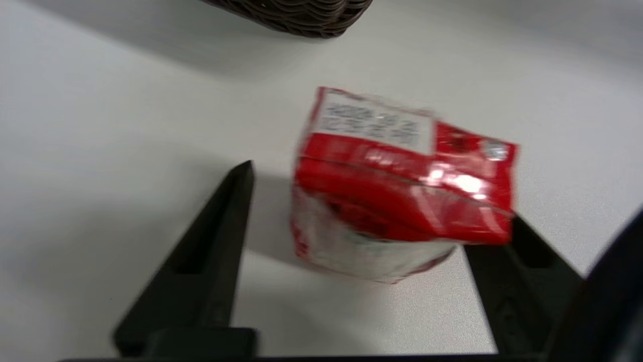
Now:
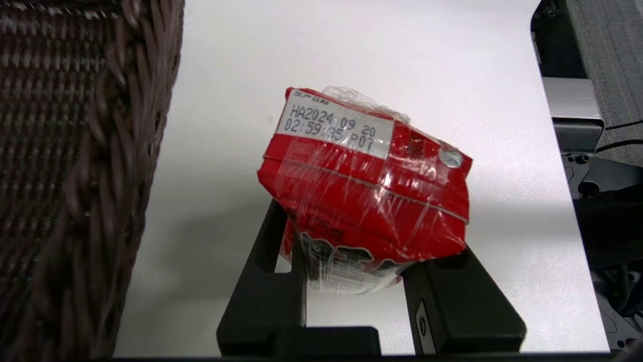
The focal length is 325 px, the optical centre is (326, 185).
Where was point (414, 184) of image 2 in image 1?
moved
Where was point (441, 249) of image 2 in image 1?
on the gripper
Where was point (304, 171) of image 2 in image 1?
moved
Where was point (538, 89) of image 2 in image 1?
out of view
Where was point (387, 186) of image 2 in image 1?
moved
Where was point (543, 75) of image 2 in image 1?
out of view
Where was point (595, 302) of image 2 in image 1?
out of view
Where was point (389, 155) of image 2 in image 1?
moved
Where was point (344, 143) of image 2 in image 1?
moved
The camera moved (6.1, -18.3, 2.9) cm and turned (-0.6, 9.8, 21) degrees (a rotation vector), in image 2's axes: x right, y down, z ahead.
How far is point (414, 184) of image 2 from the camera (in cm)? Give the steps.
In image 1: it moved, so can't triangulate
Depth ~ 7.1 cm
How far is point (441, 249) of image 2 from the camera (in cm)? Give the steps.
In image 1: it moves with the camera, so can't triangulate
Depth ~ 7.1 cm
